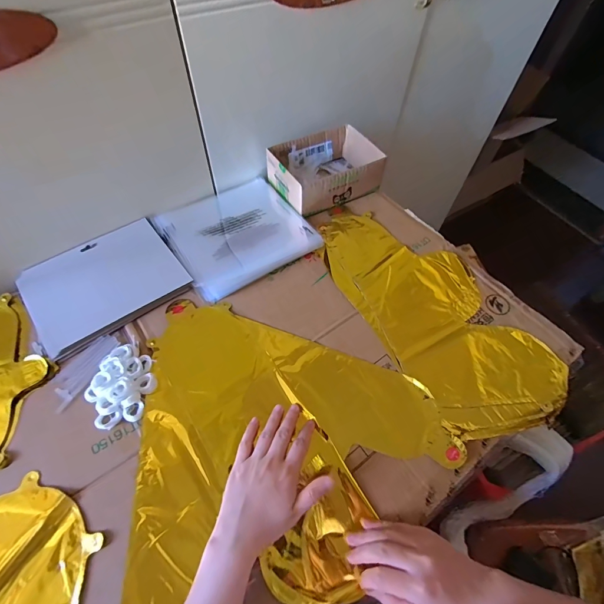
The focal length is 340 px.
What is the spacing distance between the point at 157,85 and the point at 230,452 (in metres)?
0.64

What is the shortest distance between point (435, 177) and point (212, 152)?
1083mm

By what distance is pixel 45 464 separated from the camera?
0.39 meters

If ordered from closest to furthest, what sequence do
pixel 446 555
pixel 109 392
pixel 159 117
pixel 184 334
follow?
1. pixel 446 555
2. pixel 109 392
3. pixel 184 334
4. pixel 159 117

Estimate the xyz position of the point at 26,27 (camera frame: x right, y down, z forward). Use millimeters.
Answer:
(-272, -271, 349)

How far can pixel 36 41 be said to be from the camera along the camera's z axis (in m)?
0.36

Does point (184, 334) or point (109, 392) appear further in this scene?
point (184, 334)

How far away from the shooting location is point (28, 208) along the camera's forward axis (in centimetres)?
53.5

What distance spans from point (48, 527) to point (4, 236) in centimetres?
40.7

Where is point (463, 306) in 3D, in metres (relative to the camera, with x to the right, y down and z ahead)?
(0.256, 0.008, 0.525)

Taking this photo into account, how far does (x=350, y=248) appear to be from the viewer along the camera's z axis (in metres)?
0.57

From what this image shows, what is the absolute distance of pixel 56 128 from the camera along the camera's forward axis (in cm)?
55.4

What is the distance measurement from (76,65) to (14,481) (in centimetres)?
60.2

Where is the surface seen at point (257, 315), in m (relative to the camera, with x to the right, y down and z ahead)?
(-0.066, 0.021, 0.502)

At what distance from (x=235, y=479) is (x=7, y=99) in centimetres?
61.3

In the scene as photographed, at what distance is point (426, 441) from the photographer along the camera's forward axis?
16.07 inches

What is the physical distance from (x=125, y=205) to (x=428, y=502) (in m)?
0.69

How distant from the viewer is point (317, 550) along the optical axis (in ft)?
1.15

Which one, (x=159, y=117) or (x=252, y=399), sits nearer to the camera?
(x=252, y=399)

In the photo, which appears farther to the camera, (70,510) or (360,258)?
(360,258)

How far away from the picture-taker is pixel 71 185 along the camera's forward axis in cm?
57.9

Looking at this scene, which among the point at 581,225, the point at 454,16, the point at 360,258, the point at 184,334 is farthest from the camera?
the point at 581,225

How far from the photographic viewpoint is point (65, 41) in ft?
1.76
